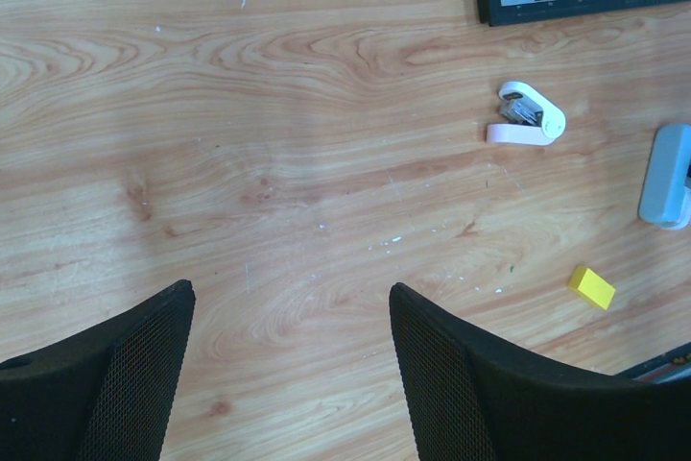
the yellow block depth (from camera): 0.415 m.
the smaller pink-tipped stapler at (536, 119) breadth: 0.055 m.
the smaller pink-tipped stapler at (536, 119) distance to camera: 0.365 m.
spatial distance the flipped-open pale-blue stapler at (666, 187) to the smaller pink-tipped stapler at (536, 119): 0.189 m.
